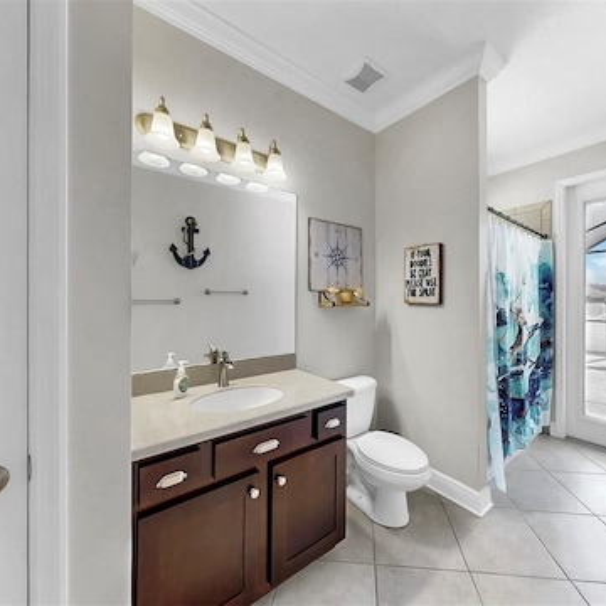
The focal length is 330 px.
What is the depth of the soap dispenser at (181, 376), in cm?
147.5
